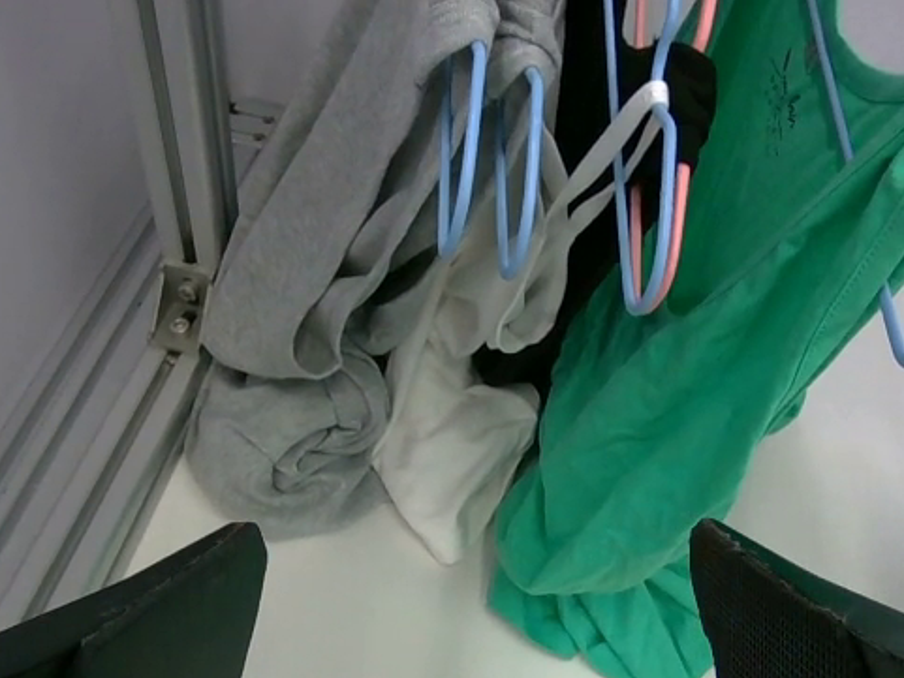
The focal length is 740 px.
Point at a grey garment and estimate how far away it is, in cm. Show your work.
Position in the image: (275, 447)
Edge pixels: (187, 459), (380, 434)
Span in pixels = √((380 − 187)² + (459 − 434)²) = 195 px
True span ≈ 12.0 cm
Depth = focal length × true span ÷ span in pixels = 740 × 12.0 ÷ 195 = 45.5 cm
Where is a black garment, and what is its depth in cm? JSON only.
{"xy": [583, 113], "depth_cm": 35.9}
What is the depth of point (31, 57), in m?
0.412
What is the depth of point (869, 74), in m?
0.259
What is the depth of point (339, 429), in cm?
46.1
